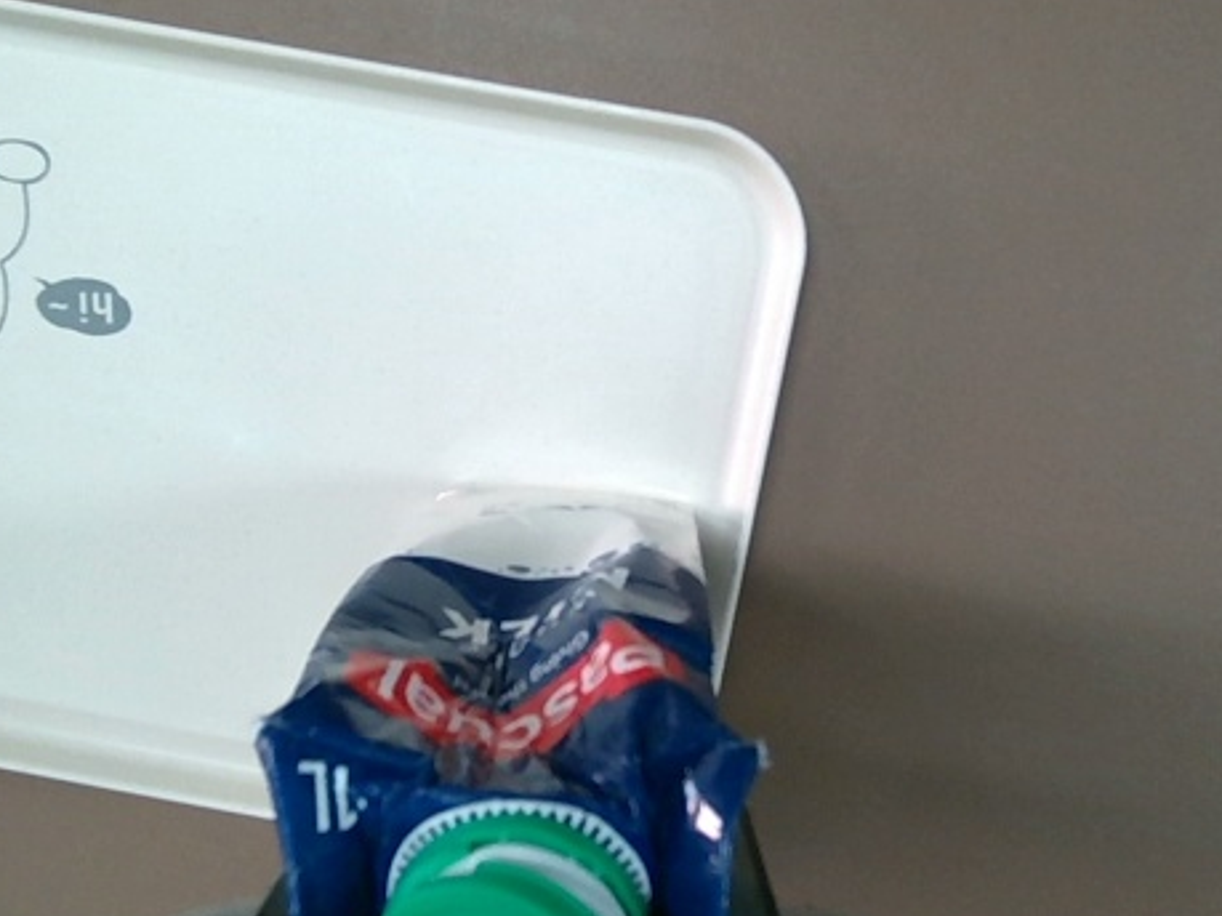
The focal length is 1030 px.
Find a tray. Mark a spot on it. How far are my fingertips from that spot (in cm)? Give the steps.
Where the fingertips would meet: at (543, 861), depth: about 16.4 cm
Tray: at (139, 310), depth: about 30.2 cm
Forward = object depth - fingertip depth = 30.2 - 16.4 = 13.8 cm
Right of the fingertips: about -12.8 cm
Down from the fingertips: about -11.1 cm
Distance = sqrt(forward^2 + right^2 + down^2) = sqrt(13.8^2 + (-12.8)^2 + (-11.1)^2) = 21.9 cm
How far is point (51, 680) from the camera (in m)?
0.32
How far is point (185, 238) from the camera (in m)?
0.30
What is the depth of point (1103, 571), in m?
0.30
